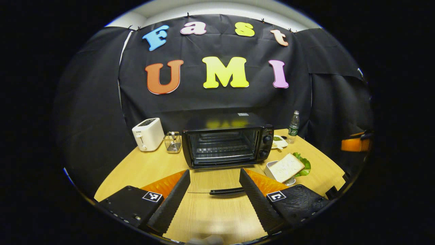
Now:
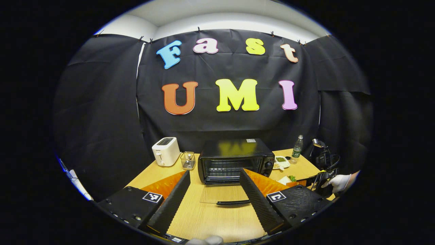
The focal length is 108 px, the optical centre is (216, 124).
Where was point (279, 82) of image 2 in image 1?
[269, 61]
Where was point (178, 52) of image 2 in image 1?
[164, 35]
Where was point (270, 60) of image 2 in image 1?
[260, 41]
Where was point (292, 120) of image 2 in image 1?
[284, 100]
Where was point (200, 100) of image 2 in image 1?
[186, 77]
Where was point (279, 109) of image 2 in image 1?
[270, 86]
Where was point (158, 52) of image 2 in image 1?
[144, 37]
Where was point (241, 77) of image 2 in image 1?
[230, 55]
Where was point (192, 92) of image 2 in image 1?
[177, 70]
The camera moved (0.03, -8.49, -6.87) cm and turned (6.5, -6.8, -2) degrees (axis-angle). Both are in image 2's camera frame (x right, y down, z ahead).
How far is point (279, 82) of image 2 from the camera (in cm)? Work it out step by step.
Match in image 1: (269, 61)
Lens distortion: too large to triangulate
Estimated depth ≈ 73.1 cm
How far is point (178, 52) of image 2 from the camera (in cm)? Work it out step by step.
Match in image 1: (164, 35)
Lens distortion: too large to triangulate
Estimated depth ≈ 70.9 cm
